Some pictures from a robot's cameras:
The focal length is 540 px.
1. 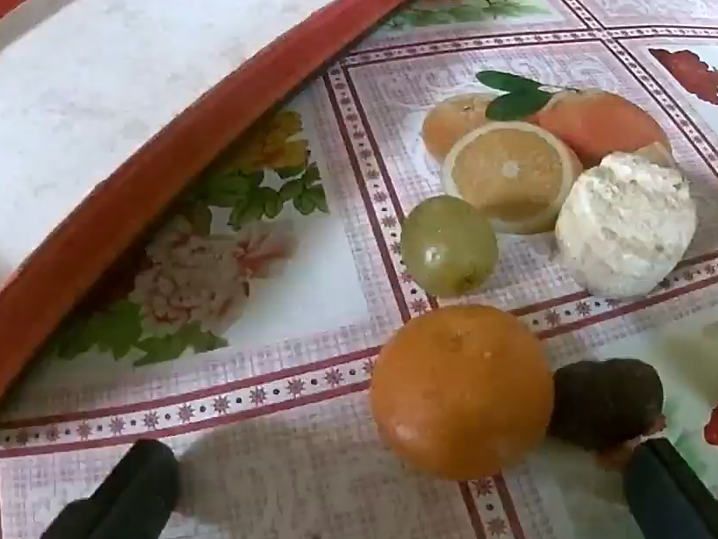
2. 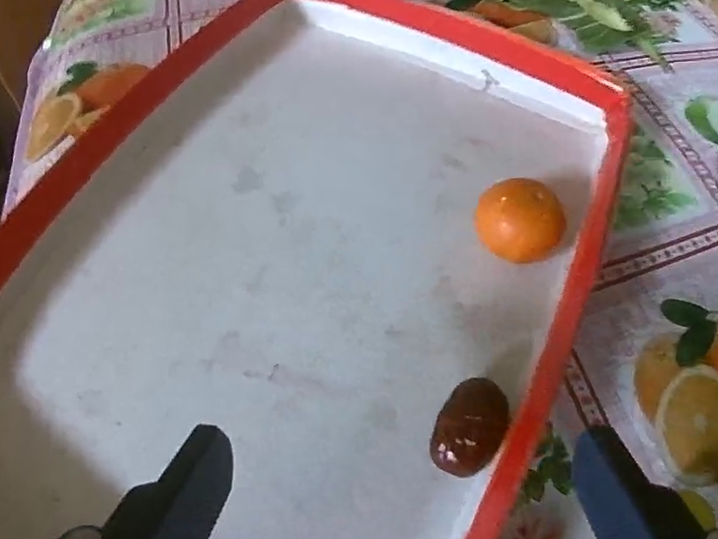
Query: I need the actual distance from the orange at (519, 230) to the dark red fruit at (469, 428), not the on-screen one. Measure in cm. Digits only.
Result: 7.2
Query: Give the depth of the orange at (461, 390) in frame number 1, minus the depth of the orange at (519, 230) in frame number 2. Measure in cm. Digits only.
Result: -9.4
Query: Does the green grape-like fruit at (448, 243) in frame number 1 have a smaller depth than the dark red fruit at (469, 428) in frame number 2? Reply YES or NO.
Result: YES
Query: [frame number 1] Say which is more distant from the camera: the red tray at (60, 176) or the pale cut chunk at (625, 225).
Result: red tray
